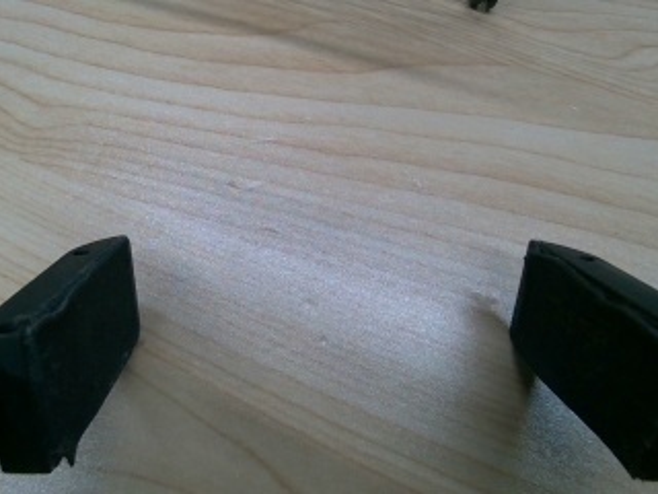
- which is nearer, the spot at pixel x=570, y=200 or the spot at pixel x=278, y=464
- The spot at pixel x=278, y=464.
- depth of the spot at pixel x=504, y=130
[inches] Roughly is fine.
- 5 inches.
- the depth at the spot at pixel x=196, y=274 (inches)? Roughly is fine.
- 4 inches.
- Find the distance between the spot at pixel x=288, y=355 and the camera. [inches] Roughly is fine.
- 4 inches.
